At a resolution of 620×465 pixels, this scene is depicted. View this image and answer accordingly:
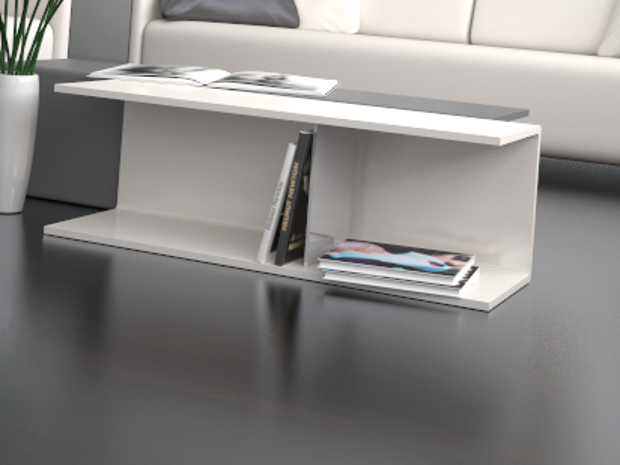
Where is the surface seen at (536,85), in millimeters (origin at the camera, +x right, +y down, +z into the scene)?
(722, -464, 4219)

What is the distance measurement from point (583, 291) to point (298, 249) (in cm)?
57

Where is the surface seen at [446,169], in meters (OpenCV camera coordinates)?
(0.28, -0.13, 2.76)

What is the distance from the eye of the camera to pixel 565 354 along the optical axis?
7.31 ft

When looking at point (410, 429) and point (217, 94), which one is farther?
point (217, 94)

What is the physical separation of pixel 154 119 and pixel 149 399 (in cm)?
126

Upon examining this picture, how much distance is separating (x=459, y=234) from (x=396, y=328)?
20.1 inches

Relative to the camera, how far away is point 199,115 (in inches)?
117

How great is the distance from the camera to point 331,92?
306 centimetres

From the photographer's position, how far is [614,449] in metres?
1.80

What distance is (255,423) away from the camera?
180 cm

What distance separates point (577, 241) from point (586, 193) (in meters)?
0.79

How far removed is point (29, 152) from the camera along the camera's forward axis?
3.01 meters

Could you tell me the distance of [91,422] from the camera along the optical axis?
5.77ft

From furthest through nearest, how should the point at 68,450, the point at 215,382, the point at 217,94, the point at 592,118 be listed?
the point at 592,118
the point at 217,94
the point at 215,382
the point at 68,450

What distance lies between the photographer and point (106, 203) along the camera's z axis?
315 centimetres

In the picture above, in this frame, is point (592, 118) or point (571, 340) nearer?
point (571, 340)

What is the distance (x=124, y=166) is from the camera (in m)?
3.07

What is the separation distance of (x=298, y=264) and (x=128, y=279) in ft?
1.14

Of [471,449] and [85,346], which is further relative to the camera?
[85,346]

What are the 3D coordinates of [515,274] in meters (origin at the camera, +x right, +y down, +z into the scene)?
(0.41, 0.08, 2.71)

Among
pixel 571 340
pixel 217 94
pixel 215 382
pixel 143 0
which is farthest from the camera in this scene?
pixel 143 0

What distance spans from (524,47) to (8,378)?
324 centimetres
